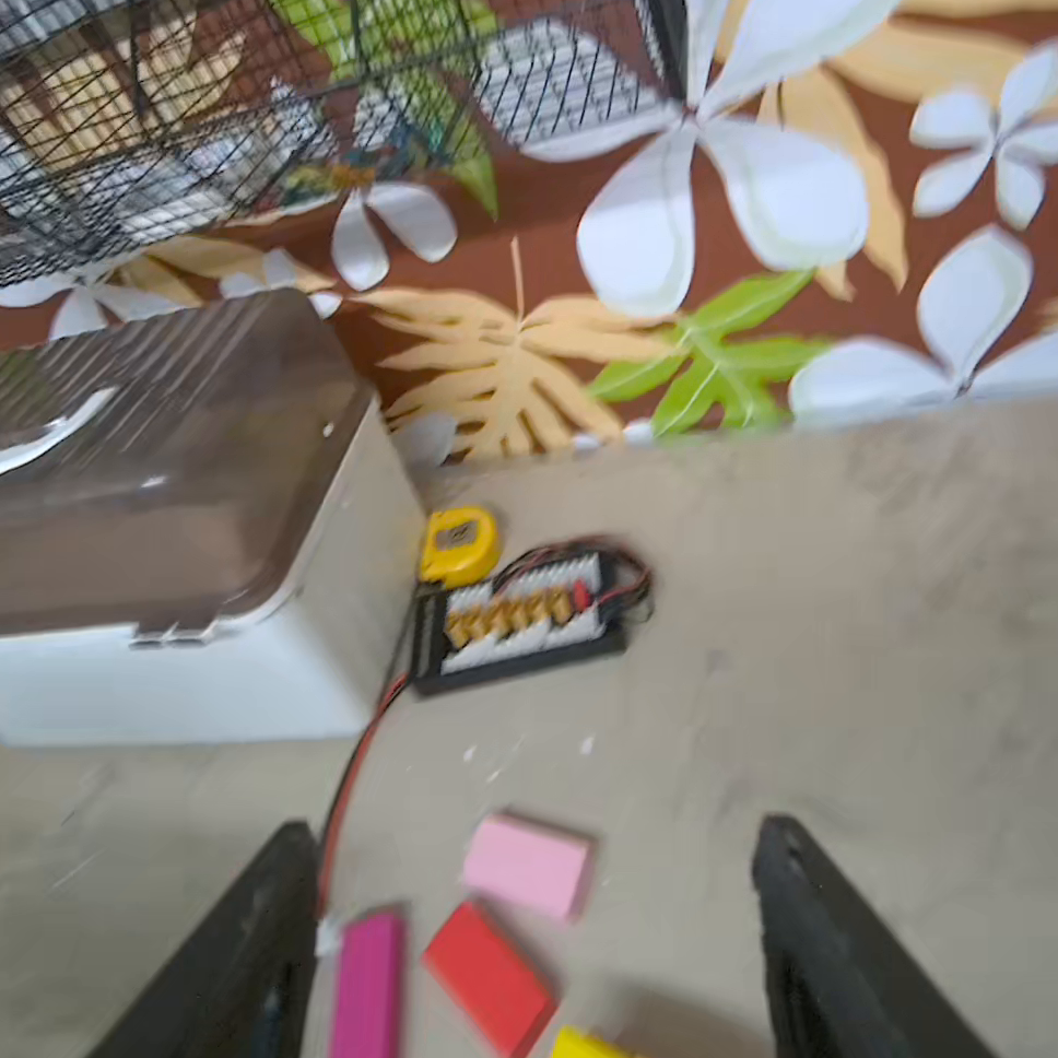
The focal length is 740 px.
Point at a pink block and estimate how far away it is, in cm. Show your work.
Location: (529, 863)
Endpoints: (470, 847), (587, 884)
Apparent size = sqrt((587 - 470)**2 + (884 - 847)**2) = 123 px
Real size ~ 6.2 cm
Distance = focal length * real size / apparent size = 740 * 6.2 / 123 = 37.3 cm
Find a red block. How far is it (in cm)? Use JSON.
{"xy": [479, 968], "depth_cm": 33.4}
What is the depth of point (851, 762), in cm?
36.2
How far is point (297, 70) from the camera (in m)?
0.469
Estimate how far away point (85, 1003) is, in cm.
39.9
